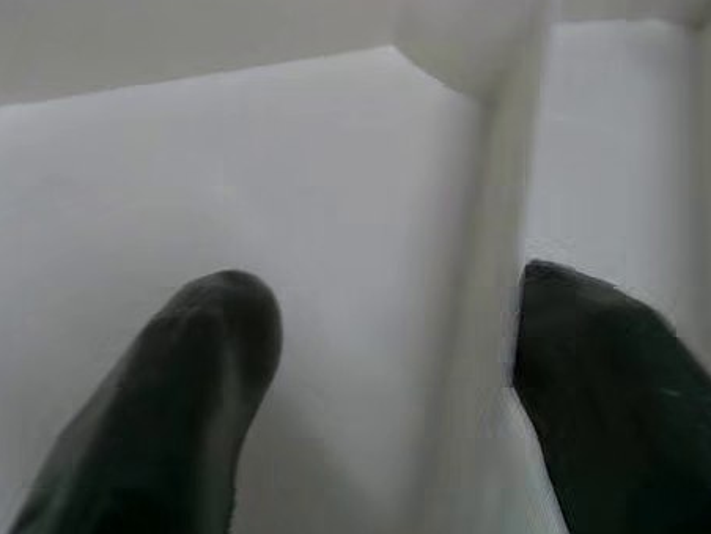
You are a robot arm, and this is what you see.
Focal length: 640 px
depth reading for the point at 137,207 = 13.7 cm
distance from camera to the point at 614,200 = 14.6 cm
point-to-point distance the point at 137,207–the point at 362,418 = 6.8 cm
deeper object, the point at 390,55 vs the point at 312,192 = the point at 390,55
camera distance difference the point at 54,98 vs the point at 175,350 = 7.7 cm
